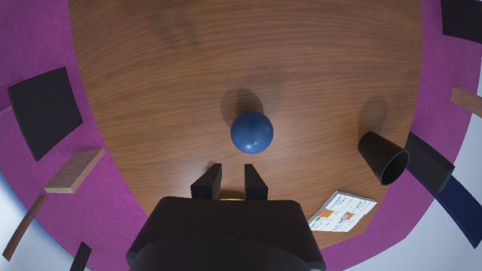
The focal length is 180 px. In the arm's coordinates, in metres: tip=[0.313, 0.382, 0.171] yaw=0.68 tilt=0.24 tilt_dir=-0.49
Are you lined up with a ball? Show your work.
Ball: at (251, 132)
Going straight down, the gripper lands at: (228, 113)
Gap right in the image: about 0.030 m
Gap up in the image: about -0.003 m
Image right, in the arm's axes = (cos(yaw), sin(yaw)) = (cos(0.68), sin(0.68)) = (0.778, 0.629)
Image up, in the arm's axes = (-sin(yaw), cos(yaw)) = (-0.629, 0.778)
Move = gap right * image right + gap up * image up = 0.030 * (0.778, 0.629) + (-0.003) * (-0.629, 0.778) = (0.025, 0.017) m
Target = tip + move = (0.313, 0.382) + (0.025, 0.017) = (0.338, 0.399) m
Distance to move = sqrt(0.025^2 + 0.017^2) = 0.030 m
Lined up (within 0.02 m)? 0.030 >= 0.02, so no
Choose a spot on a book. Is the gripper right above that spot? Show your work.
Book: at (338, 210)
Going straight down, the gripper lands at: (228, 113)
Gap right in the image: about 0.305 m
Gap up in the image: about -0.286 m
Image right, in the arm's axes = (cos(yaw), sin(yaw)) = (cos(0.68), sin(0.68)) = (0.778, 0.629)
Image up, in the arm's axes = (-sin(yaw), cos(yaw)) = (-0.629, 0.778)
Move = gap right * image right + gap up * image up = 0.305 * (0.778, 0.629) + (-0.286) * (-0.629, 0.778) = (0.417, -0.031) m
Target = tip + move = (0.313, 0.382) + (0.417, -0.031) = (0.730, 0.351) m
Distance to move = sqrt(0.417^2 + (-0.031)^2) = 0.418 m
Lined up (within 0.02 m)? 0.418 >= 0.02, so no
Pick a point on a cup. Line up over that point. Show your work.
Cup: at (382, 156)
Going straight down, the gripper lands at: (228, 113)
Gap right in the image: about 0.281 m
Gap up in the image: about -0.050 m
Image right, in the arm's axes = (cos(yaw), sin(yaw)) = (cos(0.68), sin(0.68)) = (0.778, 0.629)
Image up, in the arm's axes = (-sin(yaw), cos(yaw)) = (-0.629, 0.778)
Move = gap right * image right + gap up * image up = 0.281 * (0.778, 0.629) + (-0.050) * (-0.629, 0.778) = (0.250, 0.138) m
Target = tip + move = (0.313, 0.382) + (0.250, 0.138) = (0.563, 0.520) m
Distance to move = sqrt(0.250^2 + 0.138^2) = 0.286 m
Already lined up (within 0.02 m)? 0.286 >= 0.02, so no
